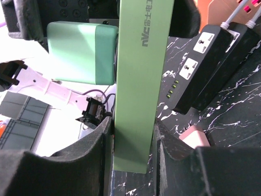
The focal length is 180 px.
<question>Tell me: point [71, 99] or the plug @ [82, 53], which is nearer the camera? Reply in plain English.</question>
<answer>Between the plug @ [82, 53] and point [71, 99], the nearer to the camera turns out to be the plug @ [82, 53].</answer>
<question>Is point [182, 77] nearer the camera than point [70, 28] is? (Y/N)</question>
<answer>N</answer>
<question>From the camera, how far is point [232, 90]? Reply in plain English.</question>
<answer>The depth of point [232, 90] is 28.5 centimeters.</answer>
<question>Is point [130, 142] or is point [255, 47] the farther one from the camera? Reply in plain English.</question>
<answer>Of point [130, 142] and point [255, 47], the one farther from the camera is point [255, 47].</answer>
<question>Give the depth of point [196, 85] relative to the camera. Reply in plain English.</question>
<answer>The distance from the camera to point [196, 85] is 29.5 centimeters.</answer>
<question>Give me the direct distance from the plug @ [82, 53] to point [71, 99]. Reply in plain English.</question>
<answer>As the crow flies, the plug @ [82, 53] to point [71, 99] is 43.0 centimeters.</answer>
